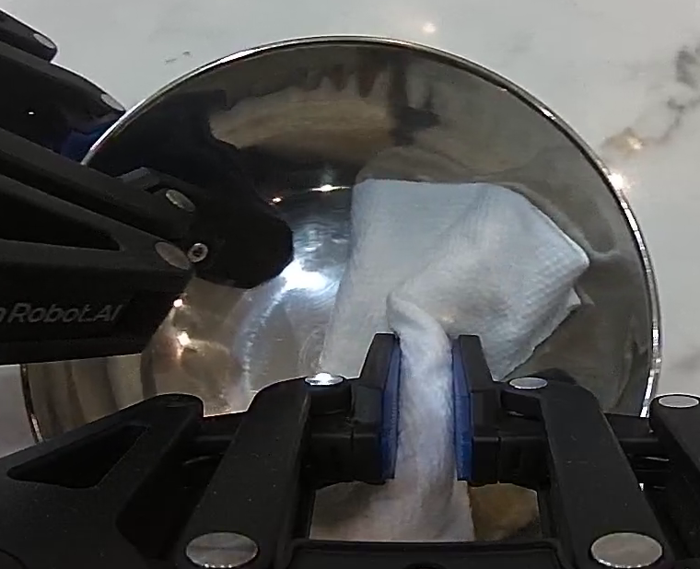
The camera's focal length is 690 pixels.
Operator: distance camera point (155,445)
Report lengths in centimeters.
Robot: Roughly 8.1 centimeters from the viewpoint.
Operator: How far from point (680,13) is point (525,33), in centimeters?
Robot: Best guess: 7.1 centimeters.
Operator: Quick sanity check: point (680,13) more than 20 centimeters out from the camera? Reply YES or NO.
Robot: YES.
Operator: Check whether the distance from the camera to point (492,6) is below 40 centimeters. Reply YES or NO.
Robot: YES.
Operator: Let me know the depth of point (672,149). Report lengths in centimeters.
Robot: Its depth is about 22.0 centimeters.
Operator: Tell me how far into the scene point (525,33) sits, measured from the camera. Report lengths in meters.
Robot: Roughly 0.240 meters.
